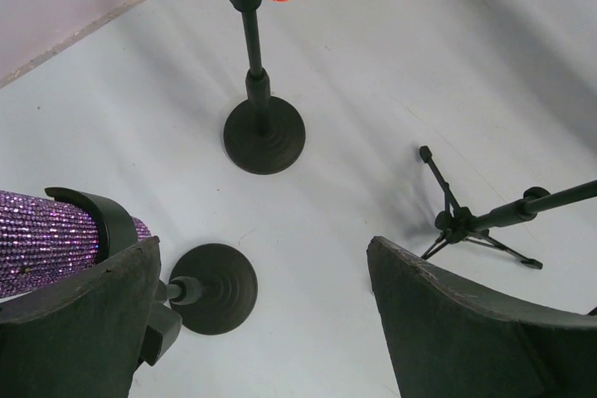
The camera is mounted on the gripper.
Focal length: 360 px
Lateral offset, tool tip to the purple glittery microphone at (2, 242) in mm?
80 to the left
